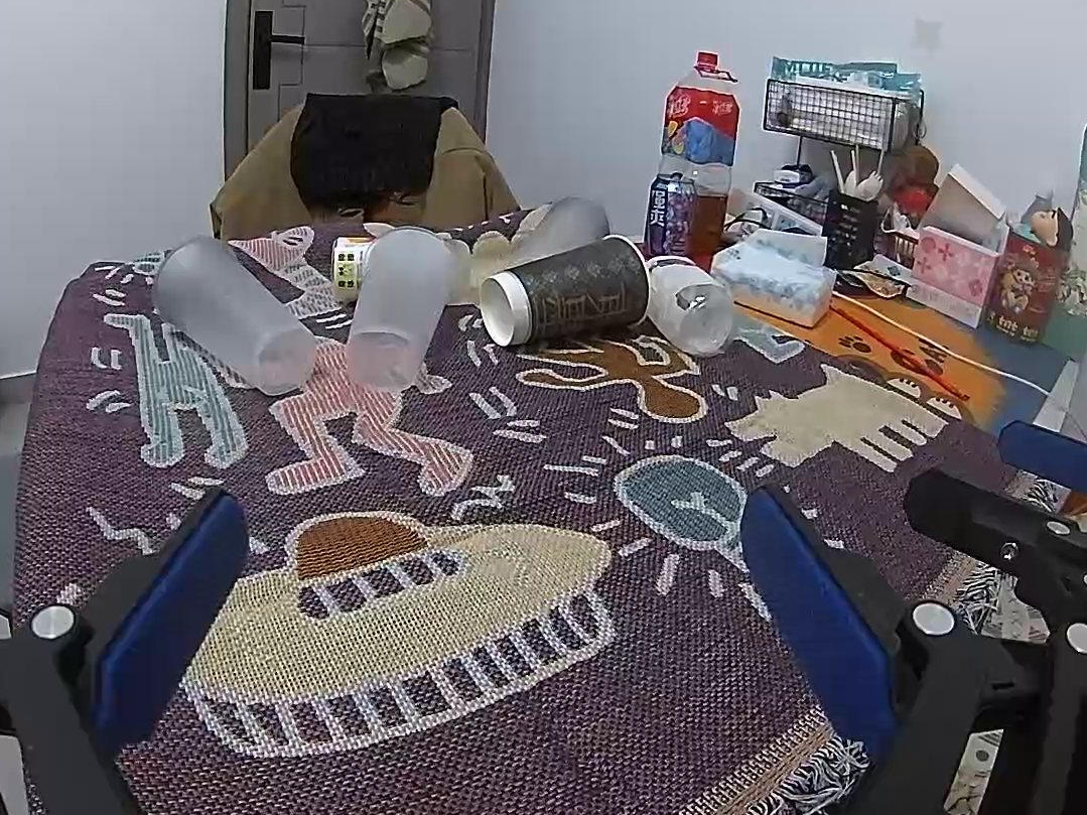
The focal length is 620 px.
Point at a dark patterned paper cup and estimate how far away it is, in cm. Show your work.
Position in the image: (568, 289)
Edge pixels: (486, 326), (647, 273)
Span in pixels = √((647 - 486)² + (326 - 273)²) = 169 px
True span ≈ 15.2 cm
Depth = focal length × true span / span in pixels = 620 × 15.2 / 169 = 55.8 cm
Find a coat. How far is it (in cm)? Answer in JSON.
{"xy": [367, 166], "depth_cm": 118.0}
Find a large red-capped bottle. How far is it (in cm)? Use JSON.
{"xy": [699, 146], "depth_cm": 83.4}
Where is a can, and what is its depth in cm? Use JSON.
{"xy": [669, 217], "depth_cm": 81.9}
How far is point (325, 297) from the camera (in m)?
0.61
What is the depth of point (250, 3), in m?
1.57
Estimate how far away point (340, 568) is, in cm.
28.8
